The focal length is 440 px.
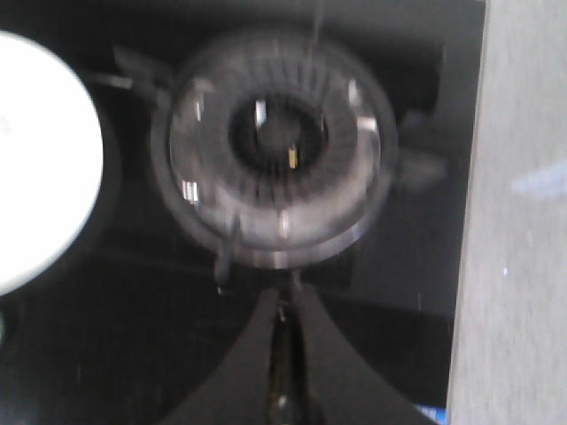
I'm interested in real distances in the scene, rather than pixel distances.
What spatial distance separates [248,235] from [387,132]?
0.129 metres

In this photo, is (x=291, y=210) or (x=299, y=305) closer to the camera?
(x=299, y=305)

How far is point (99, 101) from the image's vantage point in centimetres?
32.8

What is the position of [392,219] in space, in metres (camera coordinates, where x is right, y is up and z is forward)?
(0.085, -0.013, 0.329)

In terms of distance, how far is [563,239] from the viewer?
1.123 feet

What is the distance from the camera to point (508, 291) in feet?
1.084

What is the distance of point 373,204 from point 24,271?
0.237 meters

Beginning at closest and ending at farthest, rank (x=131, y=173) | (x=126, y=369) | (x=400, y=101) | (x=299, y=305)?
1. (x=299, y=305)
2. (x=126, y=369)
3. (x=131, y=173)
4. (x=400, y=101)

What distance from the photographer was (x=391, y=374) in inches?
11.99

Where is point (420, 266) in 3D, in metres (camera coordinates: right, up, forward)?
(0.103, -0.048, 0.323)

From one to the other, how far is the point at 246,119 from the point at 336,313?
5.95 inches

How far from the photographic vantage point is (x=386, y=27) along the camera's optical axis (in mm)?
362

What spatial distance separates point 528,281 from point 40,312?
0.351m

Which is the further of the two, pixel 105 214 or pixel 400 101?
pixel 400 101

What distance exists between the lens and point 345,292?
12.37 inches

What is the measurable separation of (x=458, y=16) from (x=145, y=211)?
0.302 meters

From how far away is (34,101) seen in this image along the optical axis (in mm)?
317

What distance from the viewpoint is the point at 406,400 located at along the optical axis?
0.064 m

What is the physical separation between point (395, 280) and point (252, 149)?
0.140 metres

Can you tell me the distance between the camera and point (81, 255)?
305mm

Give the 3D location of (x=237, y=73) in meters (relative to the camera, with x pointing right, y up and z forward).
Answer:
(-0.030, 0.091, 0.307)

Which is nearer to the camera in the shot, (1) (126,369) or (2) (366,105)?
(1) (126,369)

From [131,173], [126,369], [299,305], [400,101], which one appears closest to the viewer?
[299,305]
